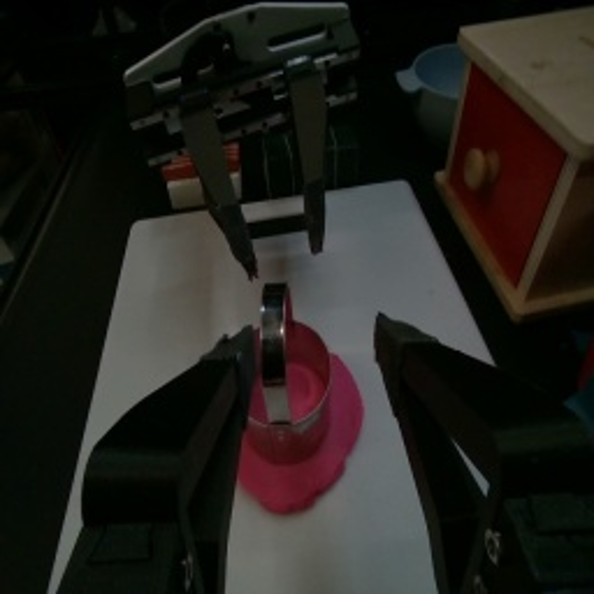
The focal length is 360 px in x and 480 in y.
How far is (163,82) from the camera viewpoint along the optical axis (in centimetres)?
21.3

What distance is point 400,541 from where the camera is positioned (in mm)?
190

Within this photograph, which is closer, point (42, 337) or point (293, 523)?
point (293, 523)

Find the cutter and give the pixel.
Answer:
(277, 363)

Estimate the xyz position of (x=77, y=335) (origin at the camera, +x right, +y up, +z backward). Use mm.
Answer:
(-167, -22, -274)

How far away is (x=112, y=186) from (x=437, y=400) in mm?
384

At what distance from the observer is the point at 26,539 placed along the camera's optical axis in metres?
0.198

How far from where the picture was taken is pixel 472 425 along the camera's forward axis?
7.9 centimetres

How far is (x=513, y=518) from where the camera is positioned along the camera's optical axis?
0.068 m

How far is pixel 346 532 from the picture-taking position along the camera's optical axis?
0.636 ft

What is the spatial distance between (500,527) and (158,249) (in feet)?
1.009

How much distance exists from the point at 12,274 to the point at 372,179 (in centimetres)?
33.8

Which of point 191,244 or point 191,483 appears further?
point 191,244

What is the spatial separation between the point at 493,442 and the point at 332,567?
0.141 m

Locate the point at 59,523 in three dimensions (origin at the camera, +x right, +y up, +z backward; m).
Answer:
(-0.134, -0.096, -0.203)

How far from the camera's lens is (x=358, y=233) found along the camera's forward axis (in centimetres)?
32.5

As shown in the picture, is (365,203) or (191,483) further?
(365,203)

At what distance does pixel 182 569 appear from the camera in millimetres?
71
